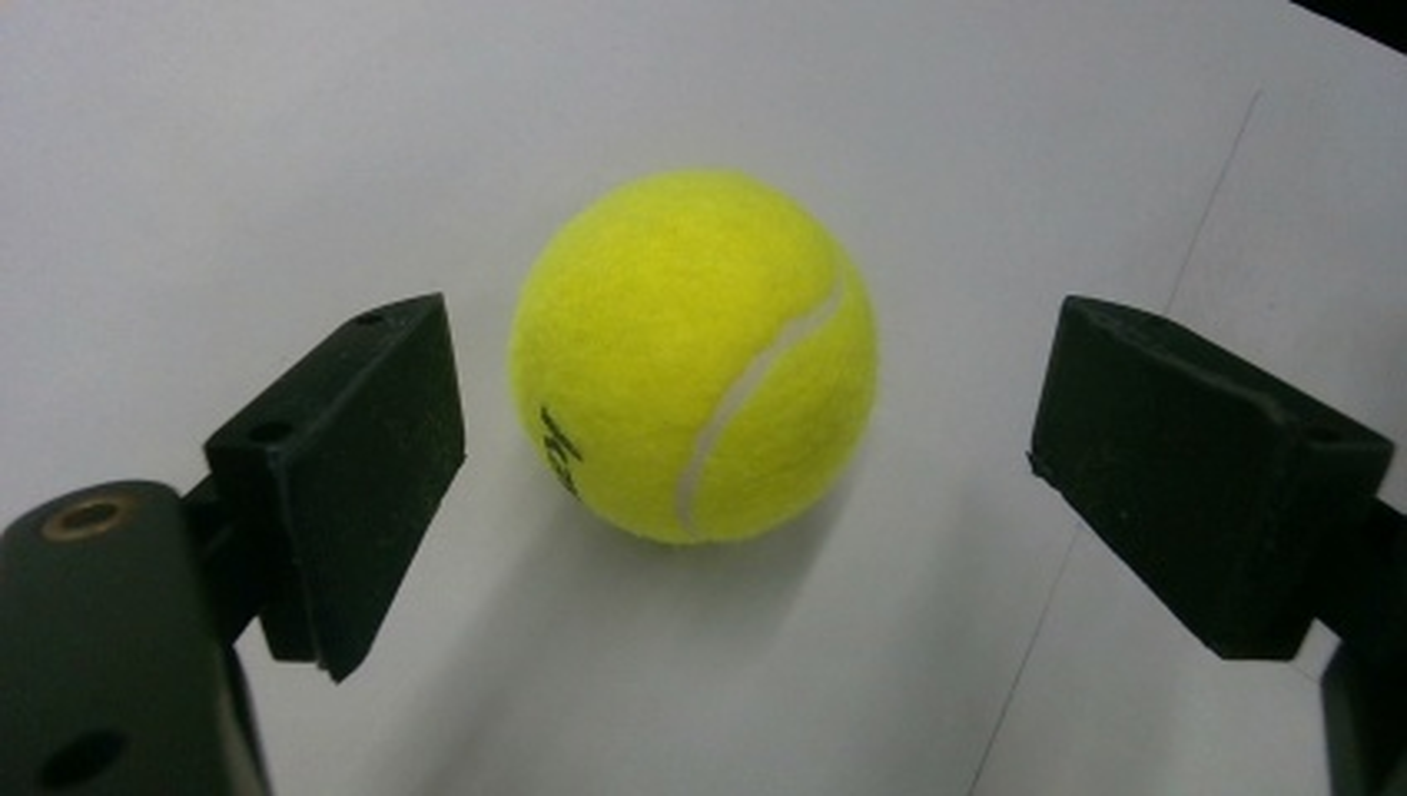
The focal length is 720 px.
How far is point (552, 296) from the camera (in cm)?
10.8
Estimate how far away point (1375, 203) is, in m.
0.23
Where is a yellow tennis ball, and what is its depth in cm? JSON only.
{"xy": [691, 349], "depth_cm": 10.2}
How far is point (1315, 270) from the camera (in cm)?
21.4
